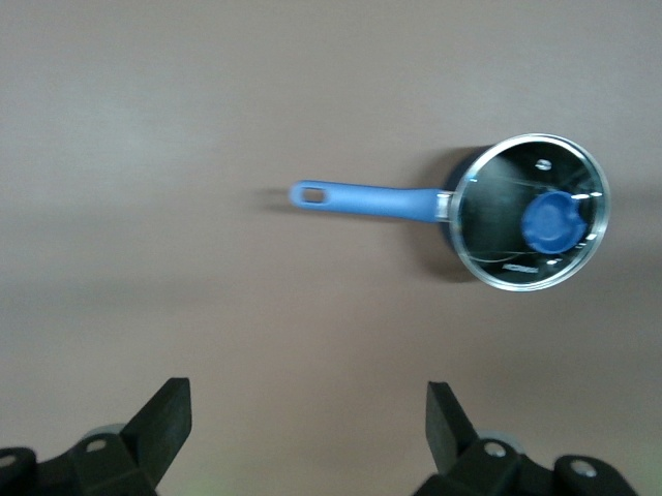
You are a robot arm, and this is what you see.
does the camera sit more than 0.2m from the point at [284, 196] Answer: yes
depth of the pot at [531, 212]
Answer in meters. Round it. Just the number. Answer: 0.39
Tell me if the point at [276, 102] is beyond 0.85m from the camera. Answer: no
